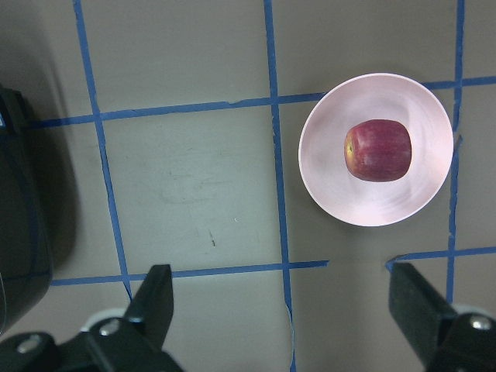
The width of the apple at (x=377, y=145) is 7.5 centimetres.
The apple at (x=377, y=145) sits 40.9 centimetres from the camera.
